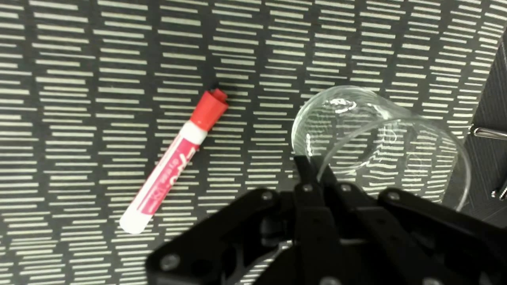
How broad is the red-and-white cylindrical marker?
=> 16 millimetres
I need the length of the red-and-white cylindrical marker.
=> 121 millimetres
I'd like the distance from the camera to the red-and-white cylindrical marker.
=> 191 millimetres
